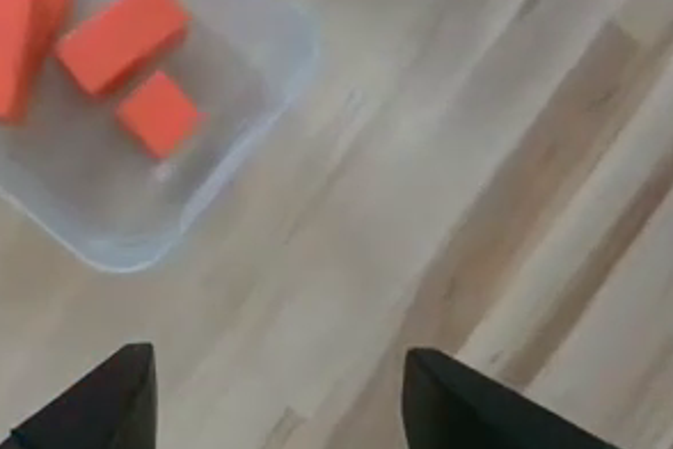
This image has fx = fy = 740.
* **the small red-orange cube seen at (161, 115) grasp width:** 3.3 cm
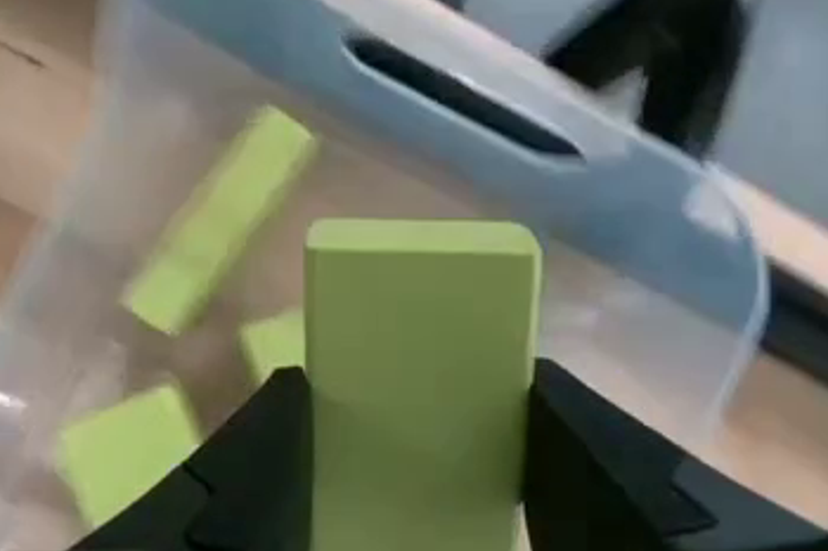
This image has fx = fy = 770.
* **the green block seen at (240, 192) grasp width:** 1.7 cm
